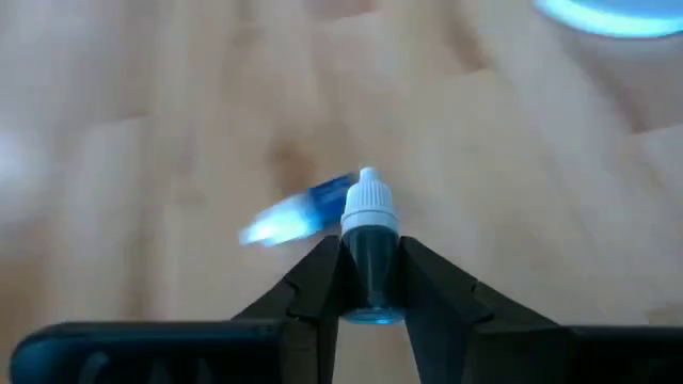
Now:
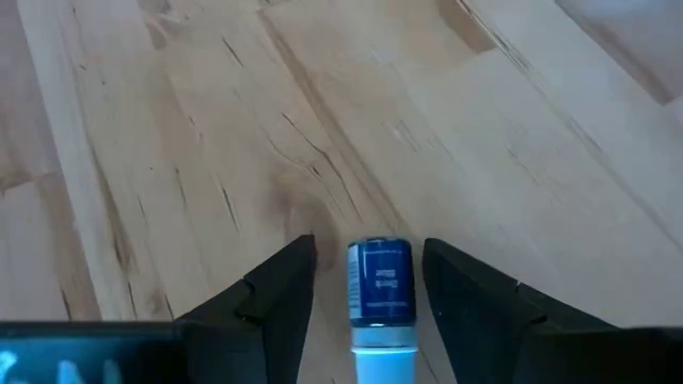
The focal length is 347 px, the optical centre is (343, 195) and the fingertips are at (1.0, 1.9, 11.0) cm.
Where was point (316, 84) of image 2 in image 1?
[335, 80]
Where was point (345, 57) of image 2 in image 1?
[364, 62]
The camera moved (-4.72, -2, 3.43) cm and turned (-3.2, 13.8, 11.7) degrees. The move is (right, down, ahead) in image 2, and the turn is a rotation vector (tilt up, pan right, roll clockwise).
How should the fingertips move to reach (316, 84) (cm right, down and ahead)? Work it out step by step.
Same point in image 1: (335, 80)
Lens distortion: small
Without the rotation = (335, 80) rotated by (3.2, -13.8, -11.7) degrees = (221, 66)
Parallax in x = 221 - 316 = -95 px
Pixels from centre = 221 - 343 = -122 px
Depth = (focal length · move right - pixels from centre · move ahead) / parallax = (347 · (-4.72) - (-122) · 3.43) / (-95) = (-1637.84 - (-418.46)) / (-95) = -1219.38 / (-95) = 12.8 cm
Right of the camera = (x - centre x) · depth / focal length = (316 - 343) · 12.8 / 347 = -1.0 cm
Down from the camera = (y - centre y) · depth / focal length = (84 - 195) · 12.8 / 347 = -4.1 cm
From the fingertips = (right, down, depth) - fingertips = (-1.0, -4.1, 12.8) - (1.0, 1.9, 11.0) = (-2.0, -6.0, 1.8) cm
Between the fingers? no
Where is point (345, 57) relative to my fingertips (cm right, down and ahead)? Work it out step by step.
Same point in image 1: (364, 62)
Lens distortion: small
Without the rotation = (364, 62) rotated by (3.2, -13.8, -11.7) degrees = (249, 43)
Parallax in x = 249 - 345 = -96 px
Pixels from centre = 249 - 343 = -94 px
Depth = (focal length · move right - pixels from centre · move ahead) / parallax = (347 · (-4.72) - (-94) · 3.43) / (-96) = (-1637.84 - (-322.42)) / (-96) = -1315.42 / (-96) = 13.7 cm
Right of the camera = (x - centre x) · depth / focal length = (345 - 343) · 13.7 / 347 = 0.1 cm
Down from the camera = (y - centre y) · depth / focal length = (57 - 195) · 13.7 / 347 = -5.4 cm
From the fingertips = (right, down, depth) - fingertips = (0.1, -5.4, 13.7) - (1.0, 1.9, 11.0) = (-0.9, -7.3, 2.7) cm
Between the fingers? no
